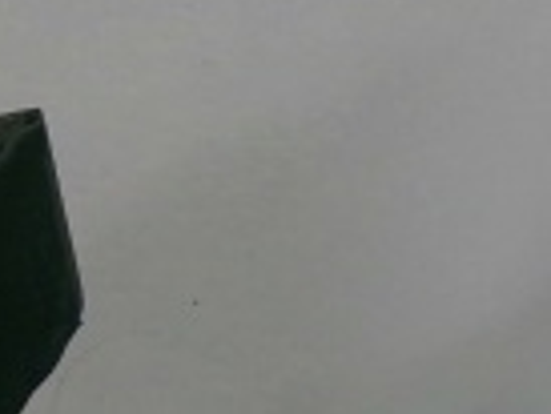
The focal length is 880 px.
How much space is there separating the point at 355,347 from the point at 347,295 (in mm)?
12

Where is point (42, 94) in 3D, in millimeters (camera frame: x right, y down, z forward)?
(-53, -26, 221)

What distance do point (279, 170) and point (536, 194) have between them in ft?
0.190

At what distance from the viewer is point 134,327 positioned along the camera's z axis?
0.185 m

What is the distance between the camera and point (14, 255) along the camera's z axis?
0.284ft

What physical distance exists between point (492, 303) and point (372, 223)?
3.2 cm

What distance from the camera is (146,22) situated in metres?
0.230

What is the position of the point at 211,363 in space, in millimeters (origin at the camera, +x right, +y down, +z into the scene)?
(-12, 31, 178)

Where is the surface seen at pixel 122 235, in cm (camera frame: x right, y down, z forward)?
(-3.2, 0.6, 19.7)

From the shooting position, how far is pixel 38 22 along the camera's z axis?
0.770 ft

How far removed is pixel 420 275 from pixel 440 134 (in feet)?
0.122

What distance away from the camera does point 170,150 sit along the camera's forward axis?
0.680 feet

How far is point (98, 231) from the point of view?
198mm

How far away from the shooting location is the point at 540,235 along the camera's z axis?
0.183 meters

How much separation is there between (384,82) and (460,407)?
8.3 centimetres

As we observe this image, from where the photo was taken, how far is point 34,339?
0.294 feet

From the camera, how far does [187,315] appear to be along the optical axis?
7.26 inches

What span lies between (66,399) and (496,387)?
0.083 meters
